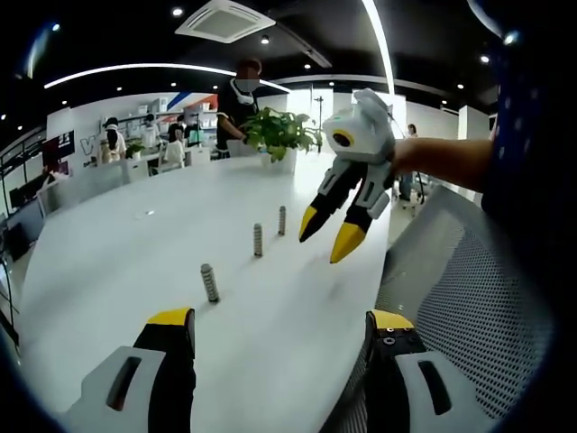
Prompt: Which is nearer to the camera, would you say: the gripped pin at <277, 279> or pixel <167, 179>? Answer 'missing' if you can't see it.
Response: missing

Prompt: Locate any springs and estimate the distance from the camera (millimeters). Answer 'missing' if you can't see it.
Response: <209, 282>, 209 millimetres

